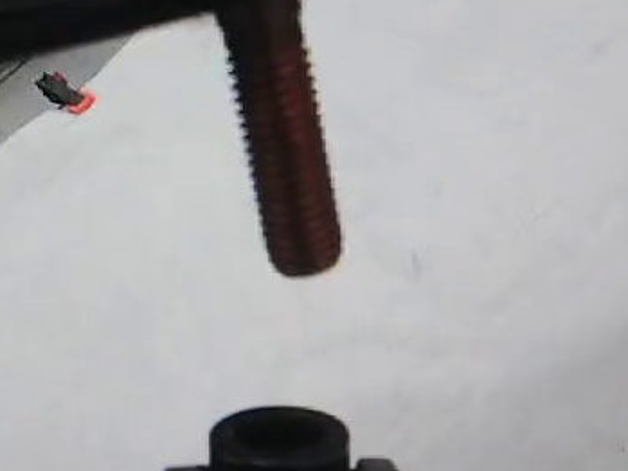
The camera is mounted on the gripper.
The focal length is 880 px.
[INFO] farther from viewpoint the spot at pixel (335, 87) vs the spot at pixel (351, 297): The spot at pixel (335, 87).
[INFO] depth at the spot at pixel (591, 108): 40.4 cm.
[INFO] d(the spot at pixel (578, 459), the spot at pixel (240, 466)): 23.9 cm.
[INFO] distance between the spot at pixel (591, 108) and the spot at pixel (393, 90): 10.1 cm.
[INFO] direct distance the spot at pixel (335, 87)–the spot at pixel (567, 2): 12.2 cm.
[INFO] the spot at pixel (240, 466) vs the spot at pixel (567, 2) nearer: The spot at pixel (240, 466).
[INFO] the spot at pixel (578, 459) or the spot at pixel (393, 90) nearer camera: The spot at pixel (578, 459).
